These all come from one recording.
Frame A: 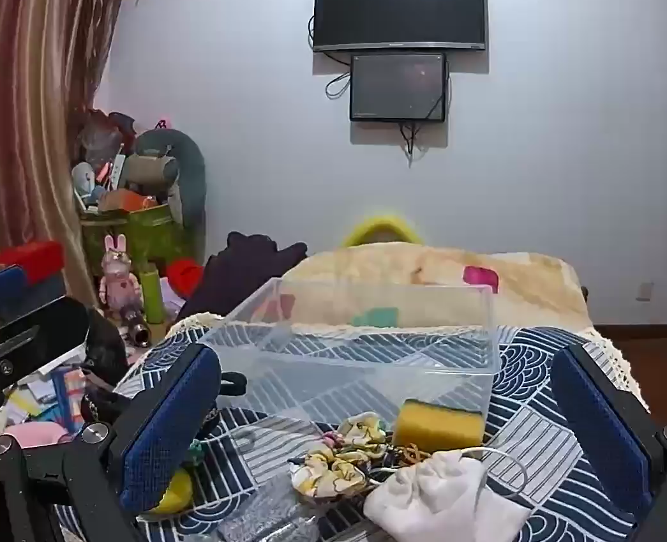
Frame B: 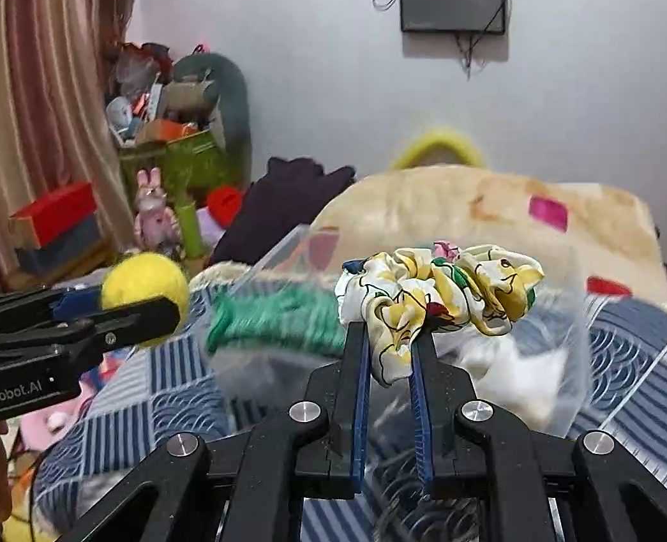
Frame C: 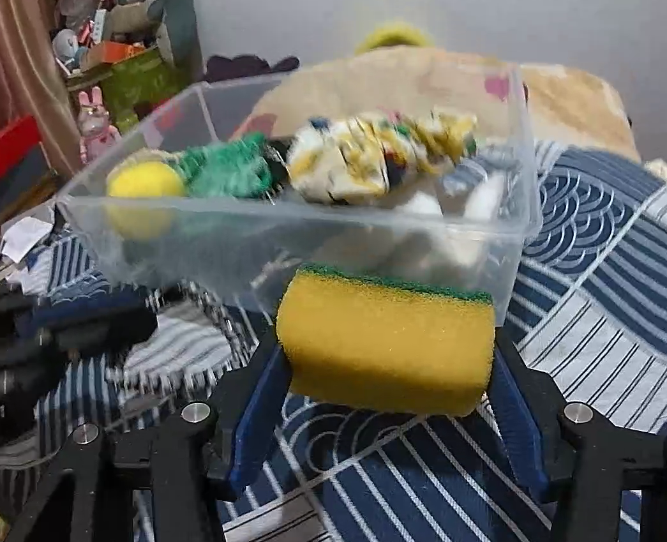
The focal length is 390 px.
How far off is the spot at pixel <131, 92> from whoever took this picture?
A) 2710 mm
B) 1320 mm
B)
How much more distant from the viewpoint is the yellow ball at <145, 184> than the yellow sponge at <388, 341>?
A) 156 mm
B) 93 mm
B)
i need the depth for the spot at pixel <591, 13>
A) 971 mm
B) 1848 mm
A)
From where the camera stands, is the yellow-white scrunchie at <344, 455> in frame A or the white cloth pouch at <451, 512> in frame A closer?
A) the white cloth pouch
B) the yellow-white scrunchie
A)
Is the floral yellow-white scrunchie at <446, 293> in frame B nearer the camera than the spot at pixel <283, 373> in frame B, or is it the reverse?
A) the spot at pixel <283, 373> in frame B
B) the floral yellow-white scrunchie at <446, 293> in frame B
B)
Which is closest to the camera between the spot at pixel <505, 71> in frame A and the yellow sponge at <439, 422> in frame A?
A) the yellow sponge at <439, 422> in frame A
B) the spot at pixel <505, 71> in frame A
A)
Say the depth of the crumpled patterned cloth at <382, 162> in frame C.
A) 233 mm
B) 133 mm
B)
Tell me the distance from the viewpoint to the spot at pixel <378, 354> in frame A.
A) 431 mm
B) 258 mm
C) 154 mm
A)
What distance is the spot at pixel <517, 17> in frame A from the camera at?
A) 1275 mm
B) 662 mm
A)
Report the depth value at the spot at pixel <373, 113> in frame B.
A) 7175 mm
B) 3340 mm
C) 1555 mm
C)
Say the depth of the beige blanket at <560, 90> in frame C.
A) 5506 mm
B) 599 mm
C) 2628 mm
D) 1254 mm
B)
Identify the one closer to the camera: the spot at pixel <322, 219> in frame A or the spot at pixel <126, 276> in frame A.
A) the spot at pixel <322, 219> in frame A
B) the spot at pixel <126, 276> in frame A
B)
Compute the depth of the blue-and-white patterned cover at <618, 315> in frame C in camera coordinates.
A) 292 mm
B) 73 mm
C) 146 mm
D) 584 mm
C)
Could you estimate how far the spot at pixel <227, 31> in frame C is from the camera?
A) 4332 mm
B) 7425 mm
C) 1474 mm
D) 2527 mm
C)
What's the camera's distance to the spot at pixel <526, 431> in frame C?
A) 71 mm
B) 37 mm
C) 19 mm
A)
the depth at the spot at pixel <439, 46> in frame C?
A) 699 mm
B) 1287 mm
B)
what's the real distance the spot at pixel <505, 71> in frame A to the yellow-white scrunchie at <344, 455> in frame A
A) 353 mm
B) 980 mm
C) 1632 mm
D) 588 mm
C)
